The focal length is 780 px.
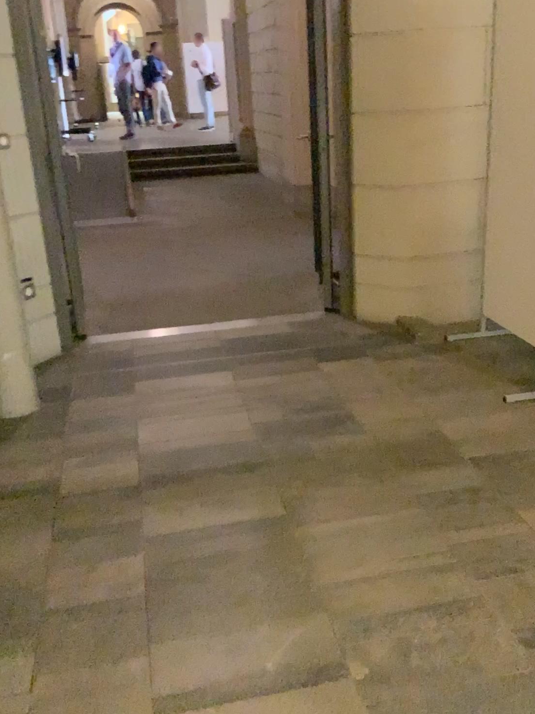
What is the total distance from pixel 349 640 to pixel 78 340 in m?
2.98

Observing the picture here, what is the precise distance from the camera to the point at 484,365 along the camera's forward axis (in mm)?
3896

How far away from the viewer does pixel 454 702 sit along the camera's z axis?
1.90 metres

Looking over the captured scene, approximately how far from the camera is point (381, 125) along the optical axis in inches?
167

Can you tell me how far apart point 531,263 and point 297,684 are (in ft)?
7.95

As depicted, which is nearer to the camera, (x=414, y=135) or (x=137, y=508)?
(x=137, y=508)

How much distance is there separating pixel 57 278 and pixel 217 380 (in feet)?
4.16

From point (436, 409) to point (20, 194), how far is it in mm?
2397

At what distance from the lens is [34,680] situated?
2.06m

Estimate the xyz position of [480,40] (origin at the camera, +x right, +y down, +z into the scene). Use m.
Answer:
(1.13, -1.68, 4.07)

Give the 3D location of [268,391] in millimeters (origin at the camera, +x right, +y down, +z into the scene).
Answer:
(6, 166, 3780)

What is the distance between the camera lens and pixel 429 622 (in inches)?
85.5

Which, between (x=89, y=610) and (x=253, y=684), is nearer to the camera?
(x=253, y=684)

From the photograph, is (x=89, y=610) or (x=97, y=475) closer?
(x=89, y=610)

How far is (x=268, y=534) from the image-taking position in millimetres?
2636

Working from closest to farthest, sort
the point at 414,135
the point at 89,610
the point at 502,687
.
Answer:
the point at 502,687 → the point at 89,610 → the point at 414,135

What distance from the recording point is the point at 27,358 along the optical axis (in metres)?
3.76

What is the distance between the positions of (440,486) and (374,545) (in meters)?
0.45

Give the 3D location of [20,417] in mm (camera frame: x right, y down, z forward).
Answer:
(-1137, 276, 3637)

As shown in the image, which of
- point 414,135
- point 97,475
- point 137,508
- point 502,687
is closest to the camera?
point 502,687

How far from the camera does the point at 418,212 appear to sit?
4413mm

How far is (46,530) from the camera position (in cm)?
273

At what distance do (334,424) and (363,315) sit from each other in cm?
140
